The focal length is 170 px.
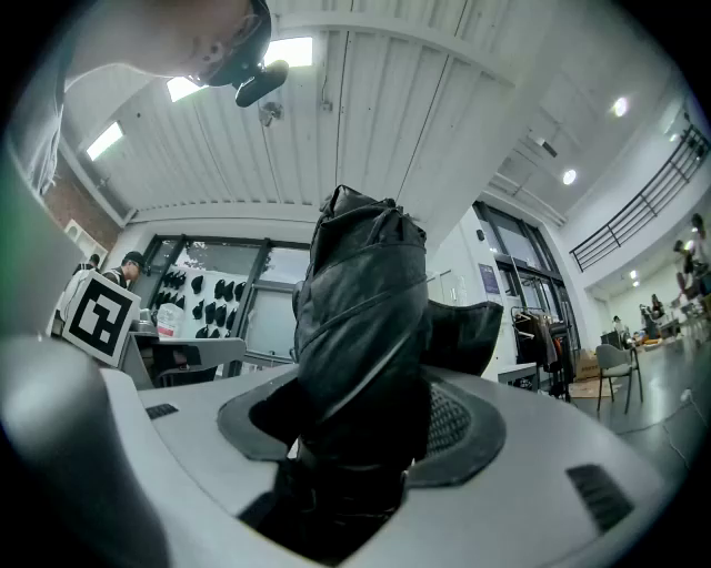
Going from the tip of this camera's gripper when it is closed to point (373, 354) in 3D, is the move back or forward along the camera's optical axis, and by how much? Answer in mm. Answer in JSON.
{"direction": "back", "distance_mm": 31}

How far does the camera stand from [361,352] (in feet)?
0.245

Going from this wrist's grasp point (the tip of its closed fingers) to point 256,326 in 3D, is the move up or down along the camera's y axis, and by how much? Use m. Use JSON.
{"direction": "down", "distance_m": 0.456}

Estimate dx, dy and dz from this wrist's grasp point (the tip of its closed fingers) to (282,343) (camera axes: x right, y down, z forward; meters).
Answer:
(-0.807, 0.614, 1.578)

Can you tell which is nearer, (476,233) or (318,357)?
(318,357)

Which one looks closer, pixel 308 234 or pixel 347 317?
pixel 347 317

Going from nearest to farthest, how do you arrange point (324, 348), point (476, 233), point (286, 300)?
point (324, 348)
point (286, 300)
point (476, 233)

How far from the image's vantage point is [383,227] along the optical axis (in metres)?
0.092

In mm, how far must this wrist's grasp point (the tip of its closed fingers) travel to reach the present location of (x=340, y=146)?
1863

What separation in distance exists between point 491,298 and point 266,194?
128.53 inches

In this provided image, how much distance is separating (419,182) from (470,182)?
1.788 ft

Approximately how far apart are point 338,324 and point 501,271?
382.7 centimetres

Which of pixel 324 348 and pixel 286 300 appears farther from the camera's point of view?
pixel 286 300

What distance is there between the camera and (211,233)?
2.097 m

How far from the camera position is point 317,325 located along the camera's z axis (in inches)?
3.24

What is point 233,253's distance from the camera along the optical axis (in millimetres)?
2100

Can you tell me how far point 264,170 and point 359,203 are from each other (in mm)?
2182

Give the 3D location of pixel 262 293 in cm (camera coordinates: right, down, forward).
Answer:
(-115.3, 13.4, 188.6)

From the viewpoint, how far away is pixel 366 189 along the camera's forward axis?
1799mm

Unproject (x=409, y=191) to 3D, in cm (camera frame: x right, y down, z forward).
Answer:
(60.8, -106.4, 176.4)

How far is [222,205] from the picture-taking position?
1921 millimetres

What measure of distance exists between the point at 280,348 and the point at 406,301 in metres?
1.930

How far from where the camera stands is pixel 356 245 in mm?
89

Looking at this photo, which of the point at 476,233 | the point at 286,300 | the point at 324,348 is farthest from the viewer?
the point at 476,233

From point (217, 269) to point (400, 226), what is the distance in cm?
275.5

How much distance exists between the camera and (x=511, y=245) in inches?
121.21

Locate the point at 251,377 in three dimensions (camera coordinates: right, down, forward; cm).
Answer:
(-5.5, 5.0, 7.2)
